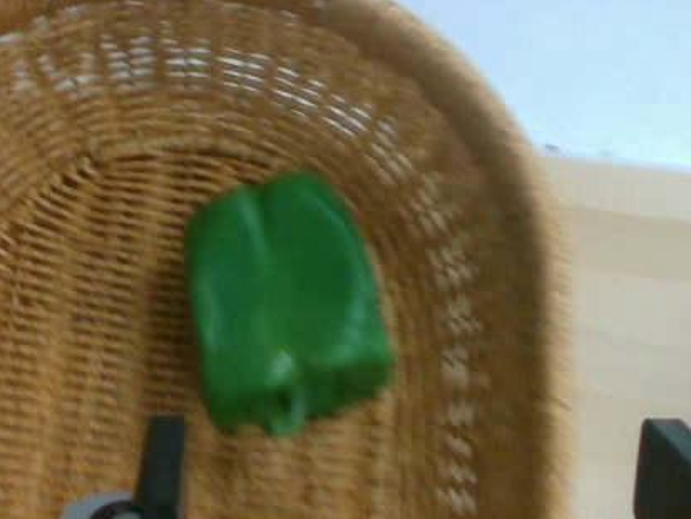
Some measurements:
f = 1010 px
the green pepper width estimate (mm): 59
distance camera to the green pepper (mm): 317
